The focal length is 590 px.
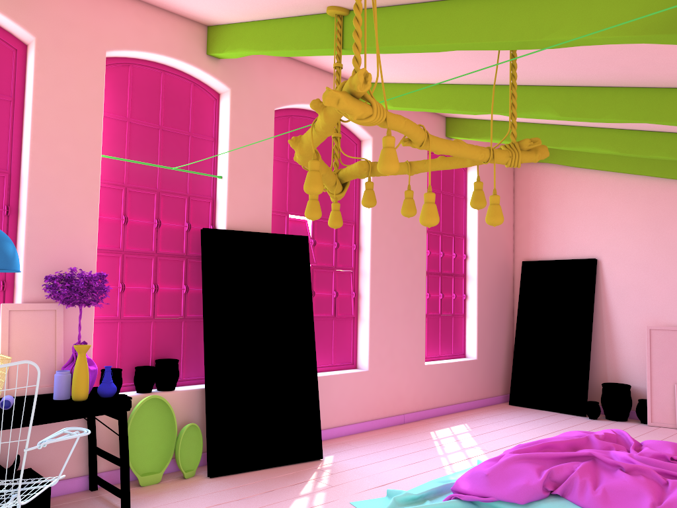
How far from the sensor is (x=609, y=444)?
15.4 feet

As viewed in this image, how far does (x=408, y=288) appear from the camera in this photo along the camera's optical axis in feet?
24.8

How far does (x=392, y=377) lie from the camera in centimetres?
729

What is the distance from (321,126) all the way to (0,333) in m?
3.00

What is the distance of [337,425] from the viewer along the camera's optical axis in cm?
661

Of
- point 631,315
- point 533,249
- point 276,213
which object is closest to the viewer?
point 276,213

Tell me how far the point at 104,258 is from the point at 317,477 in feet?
8.68

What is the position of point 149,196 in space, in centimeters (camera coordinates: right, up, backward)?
(-173, 59, -537)

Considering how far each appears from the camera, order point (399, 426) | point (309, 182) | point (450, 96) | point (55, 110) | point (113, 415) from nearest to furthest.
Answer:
point (309, 182) → point (113, 415) → point (55, 110) → point (450, 96) → point (399, 426)

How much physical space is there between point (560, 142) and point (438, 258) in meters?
2.30

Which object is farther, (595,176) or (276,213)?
(595,176)

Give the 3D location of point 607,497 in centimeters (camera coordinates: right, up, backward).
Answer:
(178, -157, -388)

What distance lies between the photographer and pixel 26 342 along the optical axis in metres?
4.35

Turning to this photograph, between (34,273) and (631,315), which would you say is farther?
(631,315)

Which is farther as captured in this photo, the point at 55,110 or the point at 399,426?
the point at 399,426

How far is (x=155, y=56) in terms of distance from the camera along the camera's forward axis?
5.28 meters

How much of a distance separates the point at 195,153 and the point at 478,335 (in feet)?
16.5

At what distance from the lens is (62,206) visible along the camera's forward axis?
15.2ft

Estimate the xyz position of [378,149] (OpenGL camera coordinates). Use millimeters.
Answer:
(494, 1377, -7237)

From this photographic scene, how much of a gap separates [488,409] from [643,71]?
18.0ft

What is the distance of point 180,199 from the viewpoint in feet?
18.3

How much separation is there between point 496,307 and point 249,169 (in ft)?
15.9

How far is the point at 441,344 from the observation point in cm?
838
